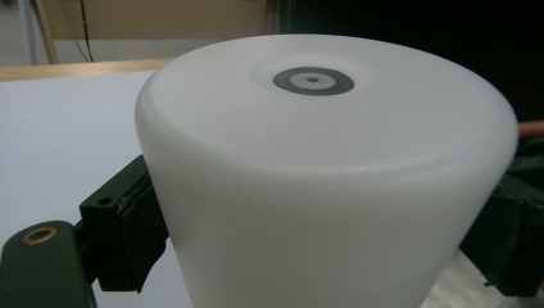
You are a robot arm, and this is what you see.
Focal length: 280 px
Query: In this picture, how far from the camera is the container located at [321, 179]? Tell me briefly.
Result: It's roughly 4.3 centimeters from the lens.
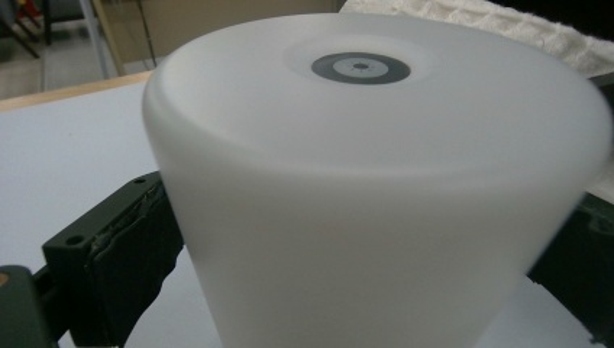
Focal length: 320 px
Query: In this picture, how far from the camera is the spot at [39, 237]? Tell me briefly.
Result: It's roughly 18.4 centimeters from the lens.
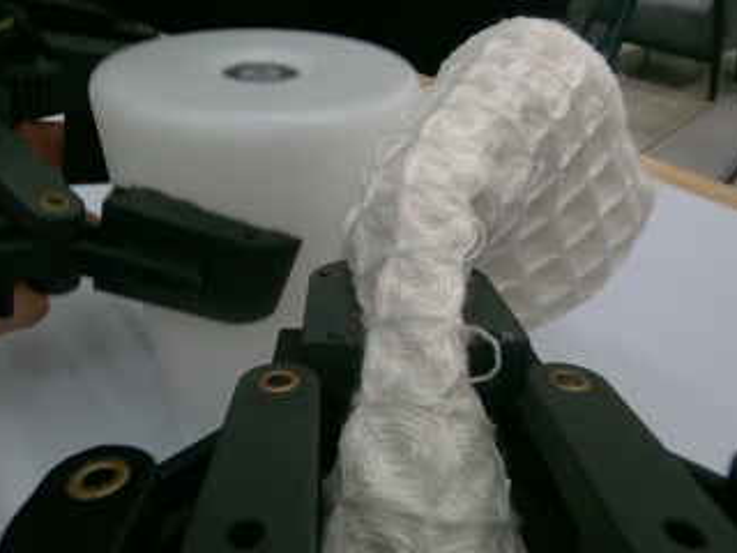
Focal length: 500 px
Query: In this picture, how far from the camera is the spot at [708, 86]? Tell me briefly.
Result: It's roughly 291.0 centimeters from the lens.
